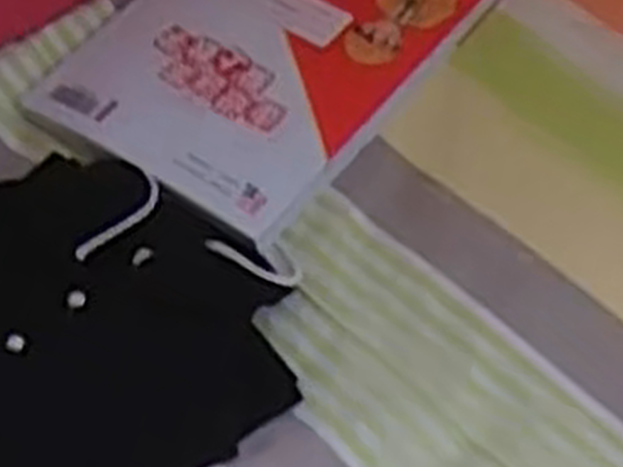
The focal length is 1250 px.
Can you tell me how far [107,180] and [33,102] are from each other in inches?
3.35

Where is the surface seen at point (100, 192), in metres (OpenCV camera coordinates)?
(-0.104, -0.020, 0.639)

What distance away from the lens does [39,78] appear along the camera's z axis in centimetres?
71.5

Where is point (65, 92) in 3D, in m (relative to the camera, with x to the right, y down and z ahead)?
(-0.132, -0.076, 0.702)

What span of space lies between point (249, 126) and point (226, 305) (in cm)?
11.4

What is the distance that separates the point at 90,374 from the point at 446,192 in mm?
203

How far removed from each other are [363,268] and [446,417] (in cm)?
9.2

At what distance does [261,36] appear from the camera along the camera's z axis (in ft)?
2.300

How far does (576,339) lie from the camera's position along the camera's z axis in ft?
1.939

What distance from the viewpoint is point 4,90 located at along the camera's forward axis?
70.9 cm

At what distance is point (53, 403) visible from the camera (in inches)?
22.88

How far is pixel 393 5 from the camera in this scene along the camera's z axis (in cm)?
71.1

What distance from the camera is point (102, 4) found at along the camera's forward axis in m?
0.743

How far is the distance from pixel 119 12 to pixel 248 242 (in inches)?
7.51

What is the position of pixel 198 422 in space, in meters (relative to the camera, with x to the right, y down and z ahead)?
(-0.051, 0.086, 0.570)

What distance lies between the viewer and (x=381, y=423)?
568 millimetres

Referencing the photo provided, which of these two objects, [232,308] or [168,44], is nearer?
[232,308]

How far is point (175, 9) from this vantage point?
2.373 ft

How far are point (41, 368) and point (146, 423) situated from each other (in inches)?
2.26
